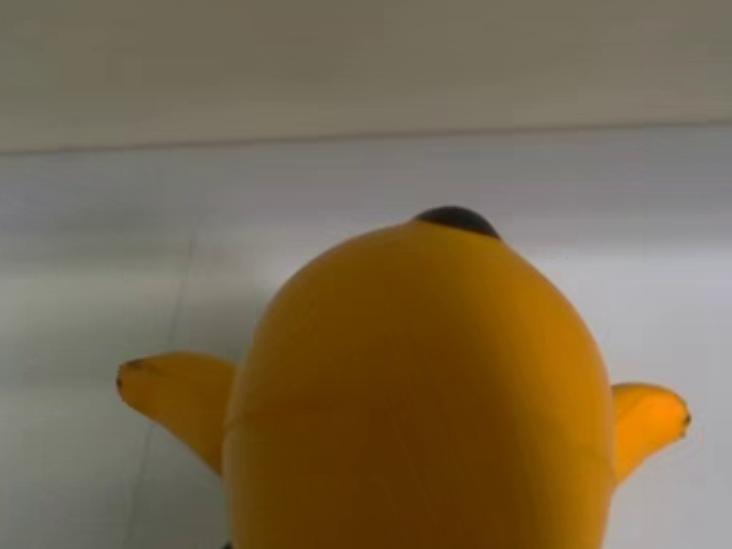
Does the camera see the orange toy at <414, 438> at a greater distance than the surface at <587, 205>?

no

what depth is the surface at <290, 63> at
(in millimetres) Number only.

226

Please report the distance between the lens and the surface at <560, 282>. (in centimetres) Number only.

21.3

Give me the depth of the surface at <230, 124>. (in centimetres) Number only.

25.0

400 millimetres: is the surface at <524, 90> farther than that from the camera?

no

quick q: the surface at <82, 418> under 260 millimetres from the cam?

yes

